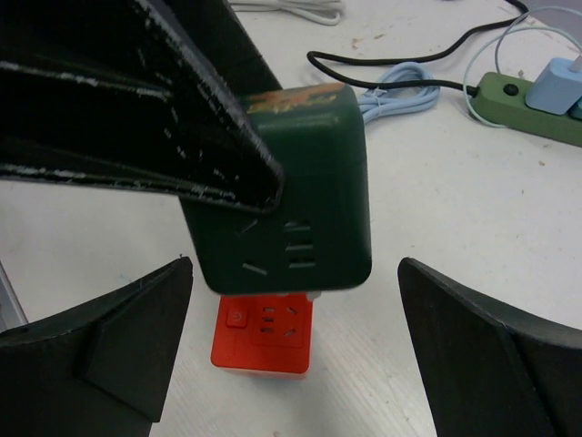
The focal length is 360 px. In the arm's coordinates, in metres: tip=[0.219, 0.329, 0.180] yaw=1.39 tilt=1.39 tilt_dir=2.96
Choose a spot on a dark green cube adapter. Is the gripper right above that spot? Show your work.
Dark green cube adapter: pixel (307, 246)
Going straight down, the gripper lands at: (294, 267)
Gap right in the picture ≈ 0.004 m
Gap up in the picture ≈ -0.012 m, after correcting for the viewing angle (in raw pixels, the point is above the landing spot)
Picture right, in the arm's axes = (cos(yaw), sin(yaw)) = (cos(1.39), sin(1.39)) = (0.180, 0.984)
Picture up, in the arm's axes = (-sin(yaw), cos(yaw)) = (-0.984, 0.180)
Move = gap right × picture right + gap up × picture up = 0.004 × (0.180, 0.984) + (-0.012) × (-0.984, 0.180) = (0.013, 0.002) m
New position = tip + move = (0.219, 0.329) + (0.013, 0.002) = (0.232, 0.331) m
Length of the move = √(0.013² + 0.002²) = 0.013 m
Lined up (within 0.02 m)? 0.013 < 0.02, so yes
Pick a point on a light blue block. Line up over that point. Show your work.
Light blue block: pixel (556, 90)
Going straight down, the gripper lands at: (294, 267)
Gap right in the picture ≈ 0.253 m
Gap up in the picture ≈ 0.226 m
Picture right, in the arm's axes = (cos(yaw), sin(yaw)) = (cos(1.39), sin(1.39)) = (0.180, 0.984)
Picture up, in the arm's axes = (-sin(yaw), cos(yaw)) = (-0.984, 0.180)
Move = gap right × picture right + gap up × picture up = 0.253 × (0.180, 0.984) + 0.226 × (-0.984, 0.180) = (-0.177, 0.290) m
New position = tip + move = (0.219, 0.329) + (-0.177, 0.290) = (0.042, 0.619) m
Length of the move = √((-0.177)² + 0.290²) = 0.340 m
Lined up already (within 0.02 m)? 0.340 ≥ 0.02, so no
